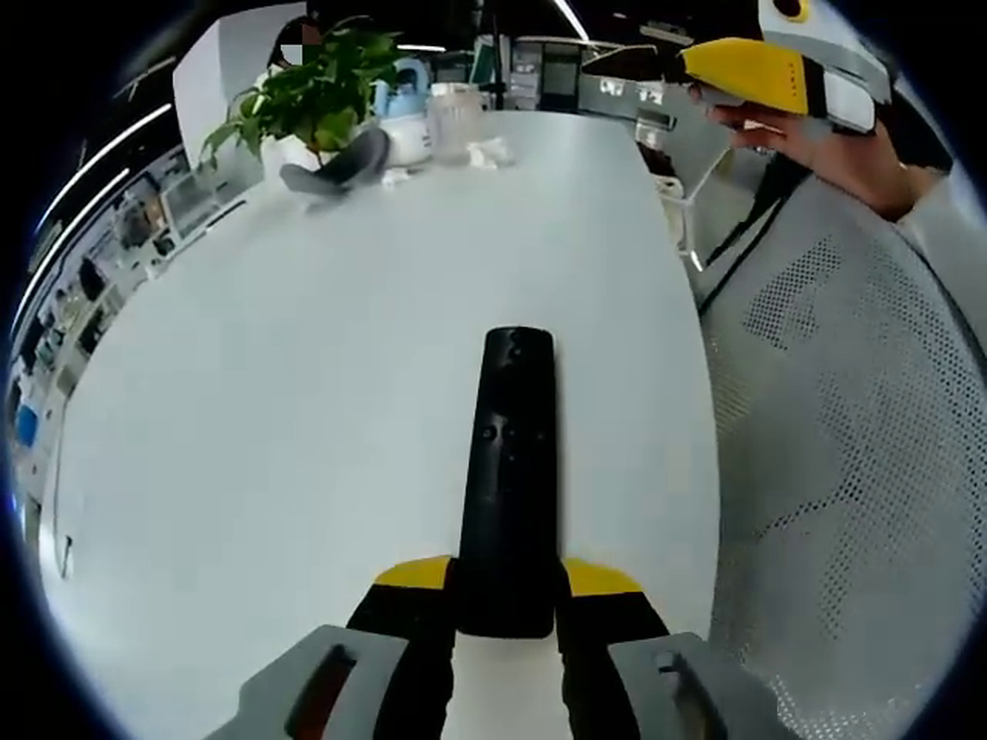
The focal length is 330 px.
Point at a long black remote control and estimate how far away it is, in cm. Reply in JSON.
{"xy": [505, 571], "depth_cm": 9.9}
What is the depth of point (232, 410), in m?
0.164
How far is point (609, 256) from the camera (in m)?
0.247
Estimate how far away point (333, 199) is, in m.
0.367
